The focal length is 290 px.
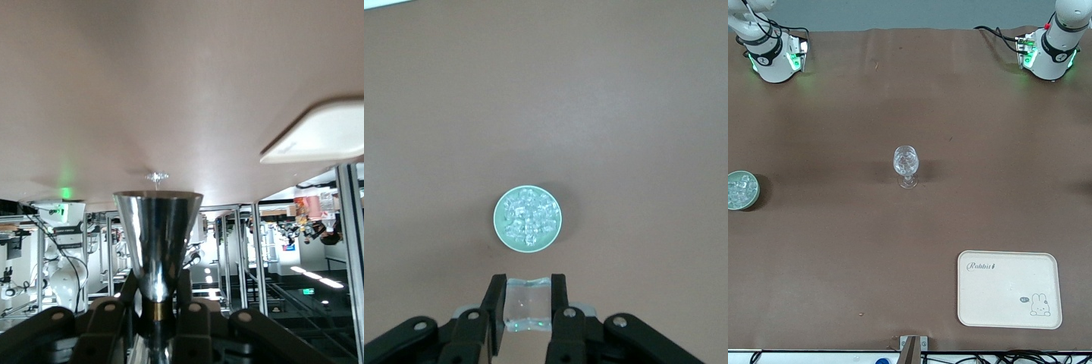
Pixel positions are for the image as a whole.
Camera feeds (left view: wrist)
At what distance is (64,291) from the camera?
1.204 meters

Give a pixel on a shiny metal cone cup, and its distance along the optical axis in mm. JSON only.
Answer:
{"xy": [158, 234], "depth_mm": 117}

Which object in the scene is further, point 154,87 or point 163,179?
point 163,179

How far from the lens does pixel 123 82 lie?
302mm

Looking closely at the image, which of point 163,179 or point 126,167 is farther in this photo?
point 163,179

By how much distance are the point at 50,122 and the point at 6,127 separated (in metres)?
0.066

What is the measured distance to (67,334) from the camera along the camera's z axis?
106 millimetres

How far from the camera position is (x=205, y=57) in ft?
0.878

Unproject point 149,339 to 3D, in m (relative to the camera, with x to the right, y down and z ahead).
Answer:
(-0.014, 0.070, 0.129)

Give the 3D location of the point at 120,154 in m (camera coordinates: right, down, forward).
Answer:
(-0.121, -0.053, 0.579)

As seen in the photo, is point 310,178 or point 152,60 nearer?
point 152,60

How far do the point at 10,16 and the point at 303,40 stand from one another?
22.8 centimetres

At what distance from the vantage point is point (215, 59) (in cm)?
27.0

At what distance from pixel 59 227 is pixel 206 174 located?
0.775m

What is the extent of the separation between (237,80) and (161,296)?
0.827 feet

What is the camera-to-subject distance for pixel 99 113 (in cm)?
37.5

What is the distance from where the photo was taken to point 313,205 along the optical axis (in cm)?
185.5

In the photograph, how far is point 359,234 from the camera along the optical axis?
0.747 meters
